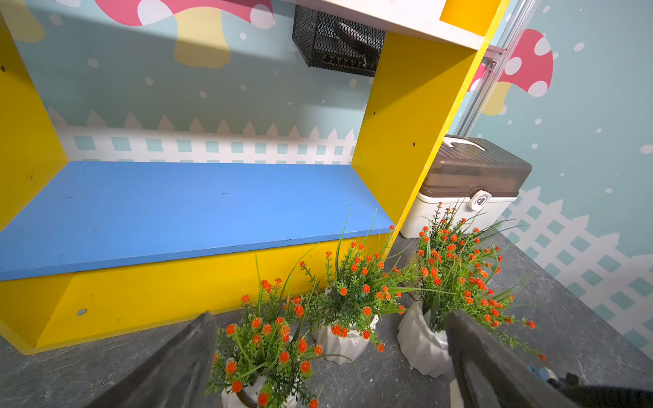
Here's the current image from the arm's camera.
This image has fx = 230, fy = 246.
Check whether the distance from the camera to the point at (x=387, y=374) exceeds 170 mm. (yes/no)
Yes
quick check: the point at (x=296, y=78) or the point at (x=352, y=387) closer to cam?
That's the point at (x=352, y=387).
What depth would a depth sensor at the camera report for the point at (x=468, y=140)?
Roughly 639 mm from the viewpoint.
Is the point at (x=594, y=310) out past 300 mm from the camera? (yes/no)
Yes
